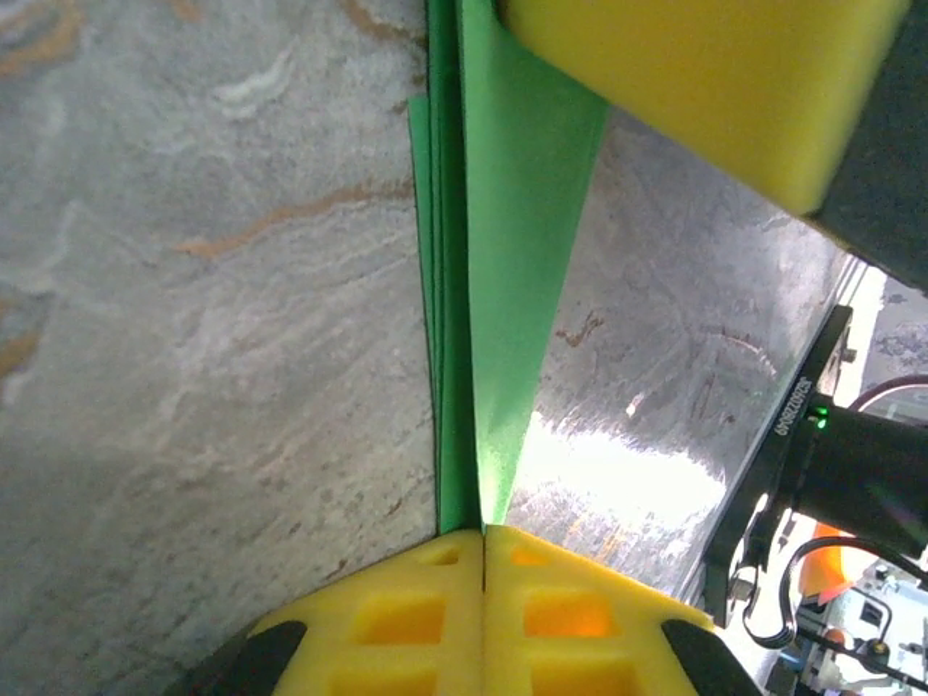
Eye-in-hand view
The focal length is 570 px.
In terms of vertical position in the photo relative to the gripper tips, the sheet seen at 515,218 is further up.
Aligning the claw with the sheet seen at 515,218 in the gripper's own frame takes 5 mm to the right and 54 mm up.
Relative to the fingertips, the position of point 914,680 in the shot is lower.
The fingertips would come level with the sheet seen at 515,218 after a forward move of 12 mm.
